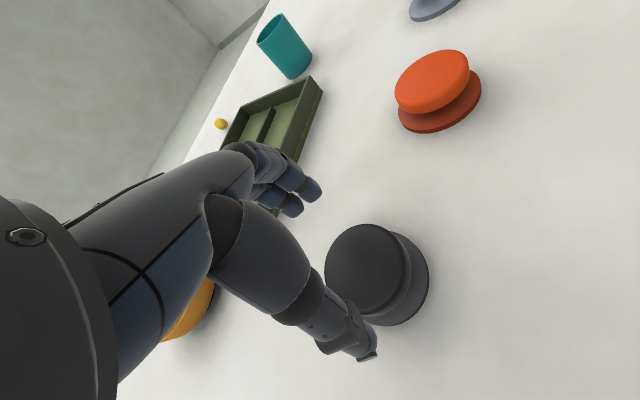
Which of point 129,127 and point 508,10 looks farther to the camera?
point 129,127

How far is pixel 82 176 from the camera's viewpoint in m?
3.910

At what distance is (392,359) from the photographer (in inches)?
6.72

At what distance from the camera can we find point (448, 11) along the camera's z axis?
0.289m

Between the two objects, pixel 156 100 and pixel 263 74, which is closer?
pixel 263 74

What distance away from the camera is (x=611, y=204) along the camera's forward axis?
0.453ft

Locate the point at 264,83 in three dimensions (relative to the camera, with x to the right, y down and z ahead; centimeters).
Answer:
(-13.2, -27.7, 56.6)

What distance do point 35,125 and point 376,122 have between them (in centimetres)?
546.4

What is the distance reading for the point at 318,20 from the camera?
0.530m

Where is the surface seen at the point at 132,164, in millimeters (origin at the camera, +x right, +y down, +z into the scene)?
(-3460, -655, 4399)

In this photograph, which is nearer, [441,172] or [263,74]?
[441,172]

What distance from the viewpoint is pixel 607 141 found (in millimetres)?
151

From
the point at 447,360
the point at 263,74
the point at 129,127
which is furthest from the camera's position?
the point at 129,127

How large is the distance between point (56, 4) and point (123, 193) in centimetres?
615.5

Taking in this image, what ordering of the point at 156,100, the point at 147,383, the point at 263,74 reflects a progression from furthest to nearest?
the point at 156,100 > the point at 263,74 > the point at 147,383

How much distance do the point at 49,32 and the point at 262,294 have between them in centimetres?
598.2

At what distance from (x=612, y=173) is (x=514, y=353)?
122 millimetres

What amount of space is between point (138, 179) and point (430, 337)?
218.81 inches

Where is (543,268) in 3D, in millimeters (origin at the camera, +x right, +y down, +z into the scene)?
(135, 41, 144)

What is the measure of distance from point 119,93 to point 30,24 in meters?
1.206

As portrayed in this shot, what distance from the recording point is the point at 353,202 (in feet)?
0.829

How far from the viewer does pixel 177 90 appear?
4.935 metres

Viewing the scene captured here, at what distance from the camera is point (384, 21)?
0.366m
